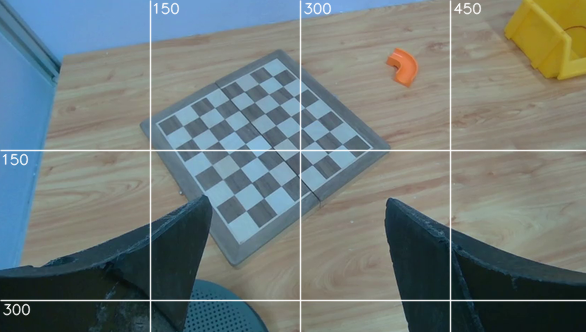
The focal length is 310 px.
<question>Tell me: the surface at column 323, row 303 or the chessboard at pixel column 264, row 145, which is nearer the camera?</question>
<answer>the surface at column 323, row 303</answer>
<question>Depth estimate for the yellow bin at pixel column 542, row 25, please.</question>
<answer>53.6 cm</answer>
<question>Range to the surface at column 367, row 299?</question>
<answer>38.0 cm</answer>
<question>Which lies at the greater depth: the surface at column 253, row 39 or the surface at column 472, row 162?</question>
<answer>the surface at column 253, row 39</answer>
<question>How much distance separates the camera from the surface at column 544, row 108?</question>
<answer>52.5 cm</answer>
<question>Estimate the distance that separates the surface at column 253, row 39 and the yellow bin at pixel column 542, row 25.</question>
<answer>53.9 cm</answer>
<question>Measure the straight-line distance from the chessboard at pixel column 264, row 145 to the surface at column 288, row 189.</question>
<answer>8.4 cm</answer>
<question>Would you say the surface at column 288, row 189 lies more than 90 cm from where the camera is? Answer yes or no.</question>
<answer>no</answer>
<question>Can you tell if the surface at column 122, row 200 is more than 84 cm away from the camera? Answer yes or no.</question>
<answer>no</answer>
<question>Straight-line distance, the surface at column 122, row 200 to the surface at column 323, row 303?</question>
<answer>32.6 cm</answer>
